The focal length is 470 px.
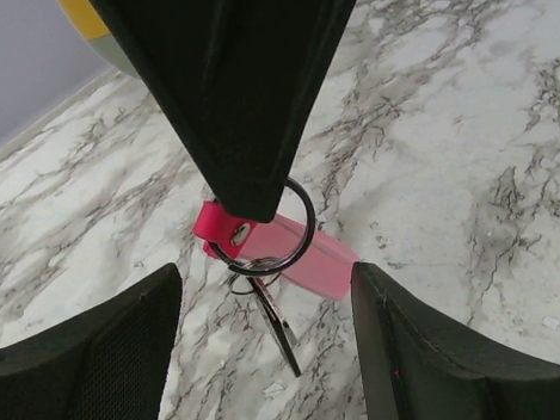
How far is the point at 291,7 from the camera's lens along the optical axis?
9.4cm

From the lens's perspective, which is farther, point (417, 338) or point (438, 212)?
point (438, 212)

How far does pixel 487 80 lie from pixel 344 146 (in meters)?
0.134

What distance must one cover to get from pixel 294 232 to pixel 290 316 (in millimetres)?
135

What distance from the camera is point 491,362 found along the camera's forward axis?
0.228ft

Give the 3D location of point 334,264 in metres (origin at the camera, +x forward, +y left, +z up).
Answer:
(0.170, -0.020, -0.020)

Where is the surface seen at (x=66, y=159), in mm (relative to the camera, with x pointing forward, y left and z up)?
(477, 217, 51)

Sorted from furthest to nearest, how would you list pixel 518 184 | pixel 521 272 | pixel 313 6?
pixel 518 184
pixel 521 272
pixel 313 6

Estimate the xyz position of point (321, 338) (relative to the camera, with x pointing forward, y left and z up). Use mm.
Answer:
(252, -23, -69)

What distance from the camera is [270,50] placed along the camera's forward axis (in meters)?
0.098

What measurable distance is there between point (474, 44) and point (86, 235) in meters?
0.381

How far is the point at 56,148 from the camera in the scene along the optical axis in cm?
49.8

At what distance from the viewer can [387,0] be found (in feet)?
1.818

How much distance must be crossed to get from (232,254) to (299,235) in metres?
0.024

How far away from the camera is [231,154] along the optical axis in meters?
0.109

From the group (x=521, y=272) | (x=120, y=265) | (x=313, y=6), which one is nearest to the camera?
(x=313, y=6)

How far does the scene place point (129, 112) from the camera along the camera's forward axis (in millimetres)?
515

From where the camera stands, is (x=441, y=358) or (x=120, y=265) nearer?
(x=441, y=358)

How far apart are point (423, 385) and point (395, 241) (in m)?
0.219

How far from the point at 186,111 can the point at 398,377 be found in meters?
0.070

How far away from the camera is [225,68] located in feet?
0.325

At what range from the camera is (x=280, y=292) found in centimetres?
28.2

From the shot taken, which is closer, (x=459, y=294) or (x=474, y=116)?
(x=459, y=294)
